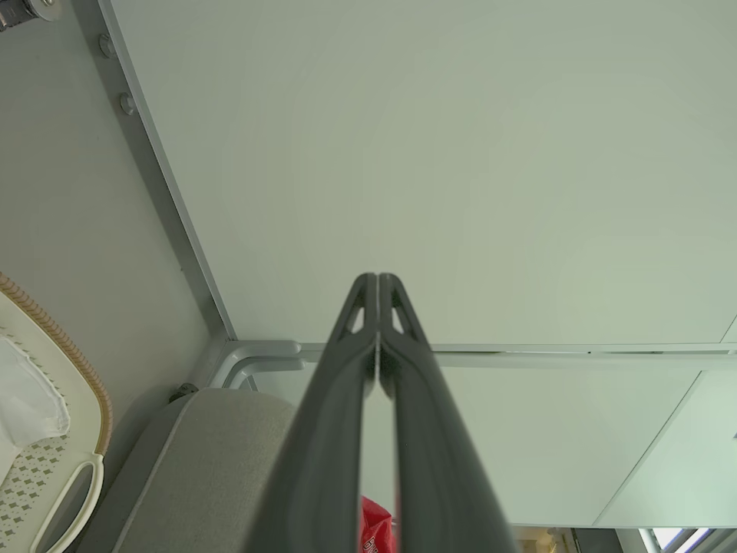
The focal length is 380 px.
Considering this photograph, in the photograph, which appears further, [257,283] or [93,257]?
[257,283]

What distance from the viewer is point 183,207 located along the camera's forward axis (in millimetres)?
710

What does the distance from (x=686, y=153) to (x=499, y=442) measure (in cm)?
86.1

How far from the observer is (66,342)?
0.384 meters

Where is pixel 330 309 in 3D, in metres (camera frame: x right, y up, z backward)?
(-0.083, -0.072, -0.838)

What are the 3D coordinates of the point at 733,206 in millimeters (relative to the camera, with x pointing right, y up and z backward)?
(617, 117, -608)

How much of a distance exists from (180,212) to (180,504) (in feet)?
1.633

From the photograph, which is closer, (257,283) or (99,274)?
(99,274)

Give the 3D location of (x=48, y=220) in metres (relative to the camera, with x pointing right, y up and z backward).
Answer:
(-0.454, 0.079, -0.511)

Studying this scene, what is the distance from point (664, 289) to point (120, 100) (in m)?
1.080

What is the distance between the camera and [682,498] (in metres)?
1.162

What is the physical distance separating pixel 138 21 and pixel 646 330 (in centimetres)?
109.6

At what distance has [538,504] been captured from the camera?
1.294m

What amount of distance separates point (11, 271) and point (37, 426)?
198 millimetres

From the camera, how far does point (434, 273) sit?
76.0 cm

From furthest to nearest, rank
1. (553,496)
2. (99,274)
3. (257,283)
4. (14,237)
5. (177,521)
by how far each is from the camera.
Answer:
(553,496) > (257,283) > (99,274) > (177,521) > (14,237)

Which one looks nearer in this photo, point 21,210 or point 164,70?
point 21,210

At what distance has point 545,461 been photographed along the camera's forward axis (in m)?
1.116

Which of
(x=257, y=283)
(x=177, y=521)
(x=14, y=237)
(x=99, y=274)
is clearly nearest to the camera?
(x=14, y=237)

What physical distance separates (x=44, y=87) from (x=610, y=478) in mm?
1632

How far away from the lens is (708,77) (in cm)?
50.0

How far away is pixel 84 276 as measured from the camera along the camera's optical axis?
22.51 inches

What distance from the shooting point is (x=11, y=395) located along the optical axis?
405 mm
